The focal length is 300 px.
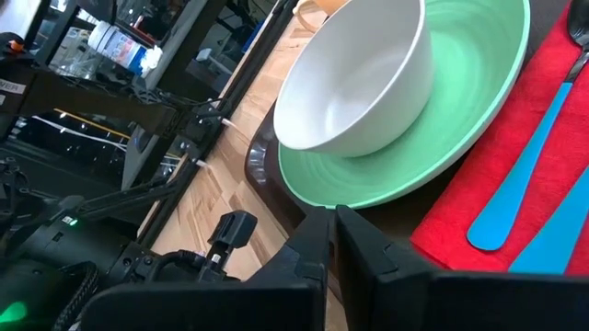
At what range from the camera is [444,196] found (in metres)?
0.210

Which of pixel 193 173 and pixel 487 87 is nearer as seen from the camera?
pixel 487 87

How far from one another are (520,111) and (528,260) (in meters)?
0.095

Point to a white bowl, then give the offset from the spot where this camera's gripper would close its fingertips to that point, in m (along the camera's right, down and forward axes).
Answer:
(354, 77), offset (0.051, -0.119, 0.225)

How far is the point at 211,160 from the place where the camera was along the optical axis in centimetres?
64.4

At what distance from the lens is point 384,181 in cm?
25.3

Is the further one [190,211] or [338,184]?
[190,211]

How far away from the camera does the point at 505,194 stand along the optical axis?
0.185 meters

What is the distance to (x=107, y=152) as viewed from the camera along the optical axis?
2.918 metres

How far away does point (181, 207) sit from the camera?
2.163 ft

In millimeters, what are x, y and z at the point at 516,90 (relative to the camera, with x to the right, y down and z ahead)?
(148, -53, 201)

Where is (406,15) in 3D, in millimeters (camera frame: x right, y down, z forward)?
(92, -132, 256)

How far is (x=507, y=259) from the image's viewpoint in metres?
0.170

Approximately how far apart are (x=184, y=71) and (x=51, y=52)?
300.8 cm

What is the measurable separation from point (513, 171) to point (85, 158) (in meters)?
3.511

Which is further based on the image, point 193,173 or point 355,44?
point 193,173

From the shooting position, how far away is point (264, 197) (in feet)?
1.247

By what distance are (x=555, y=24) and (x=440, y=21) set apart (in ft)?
0.315
